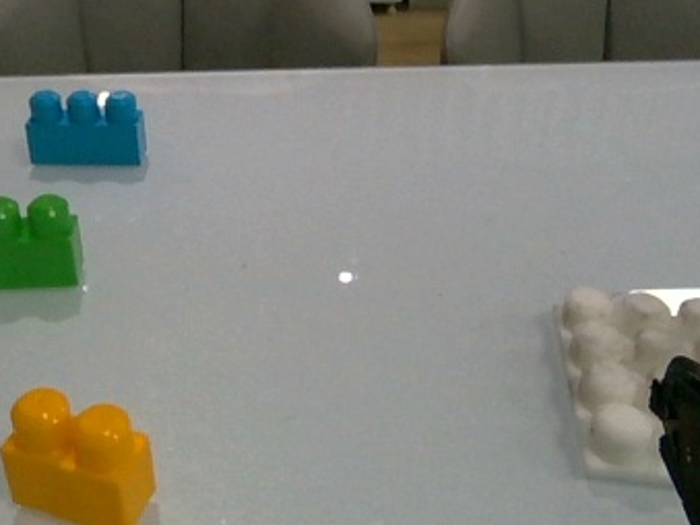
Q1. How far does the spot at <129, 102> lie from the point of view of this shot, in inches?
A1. The depth of the spot at <129, 102> is 25.7 in.

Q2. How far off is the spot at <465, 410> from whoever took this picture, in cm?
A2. The spot at <465, 410> is at a depth of 46.7 cm.

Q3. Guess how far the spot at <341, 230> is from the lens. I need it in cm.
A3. The spot at <341, 230> has a depth from the camera of 61.5 cm.

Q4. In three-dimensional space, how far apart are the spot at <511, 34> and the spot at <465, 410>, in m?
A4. The Euclidean distance from the spot at <511, 34> to the spot at <465, 410> measures 0.679 m.

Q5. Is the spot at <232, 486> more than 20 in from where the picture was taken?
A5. no

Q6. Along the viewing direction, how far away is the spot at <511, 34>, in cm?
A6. In camera coordinates, the spot at <511, 34> has a depth of 102.8 cm.

